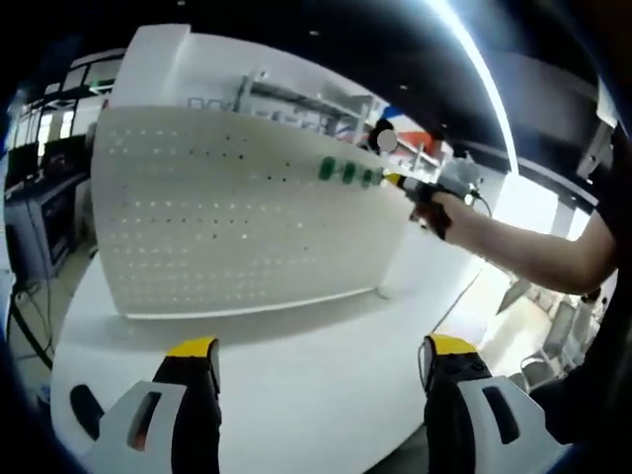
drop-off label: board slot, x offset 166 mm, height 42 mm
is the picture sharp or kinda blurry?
kinda blurry, with fisheye distortion
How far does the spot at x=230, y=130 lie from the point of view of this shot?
24.7 centimetres
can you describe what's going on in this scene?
a pale board full of small holes stands upright on a white table, and someone's arm reaches in from the right holding a dark tool up to it near some green pieces. two gripper fingers with yellow tips show at the bottom. the room behind has a dark ceiling with a bright strip light.
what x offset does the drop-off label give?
166 mm
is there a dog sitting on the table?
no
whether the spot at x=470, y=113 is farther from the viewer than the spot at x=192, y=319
Yep
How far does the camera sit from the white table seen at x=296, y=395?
26.9 centimetres
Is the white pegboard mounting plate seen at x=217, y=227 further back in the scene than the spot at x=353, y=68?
Nope
